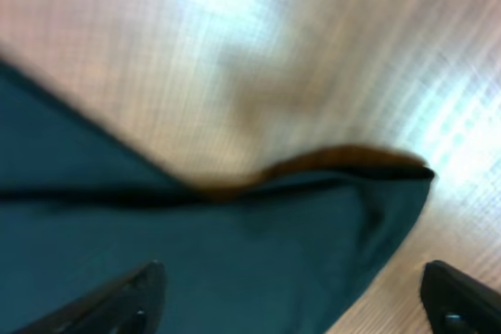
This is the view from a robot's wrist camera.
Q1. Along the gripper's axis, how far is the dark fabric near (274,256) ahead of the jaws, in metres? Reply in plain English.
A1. In the gripper's forward direction, the gap from the tips to the dark fabric near (274,256) measures 0.089 m.

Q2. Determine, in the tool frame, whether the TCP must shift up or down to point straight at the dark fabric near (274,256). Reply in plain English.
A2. For pointing at the dark fabric near (274,256), the required vertical shift in the gripper frame is down.

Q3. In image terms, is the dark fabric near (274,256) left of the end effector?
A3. Yes.

